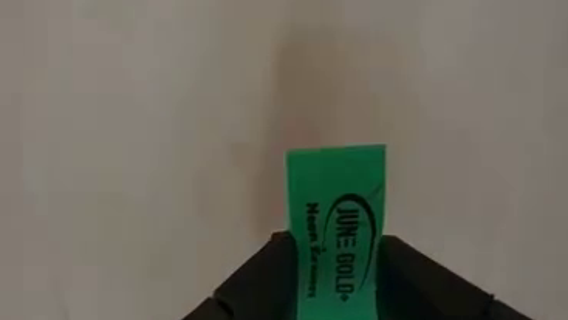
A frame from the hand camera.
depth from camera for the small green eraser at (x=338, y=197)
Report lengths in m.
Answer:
Approximately 0.102 m.
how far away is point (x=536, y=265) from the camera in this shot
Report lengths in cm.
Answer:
Point (x=536, y=265) sits about 17.3 cm away.
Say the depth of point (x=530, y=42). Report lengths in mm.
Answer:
Estimated at 165 mm.
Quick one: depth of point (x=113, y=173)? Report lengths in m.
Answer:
It's roughly 0.187 m from the lens.
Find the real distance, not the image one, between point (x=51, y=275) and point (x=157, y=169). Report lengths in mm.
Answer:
~61 mm
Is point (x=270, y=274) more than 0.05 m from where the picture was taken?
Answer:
yes
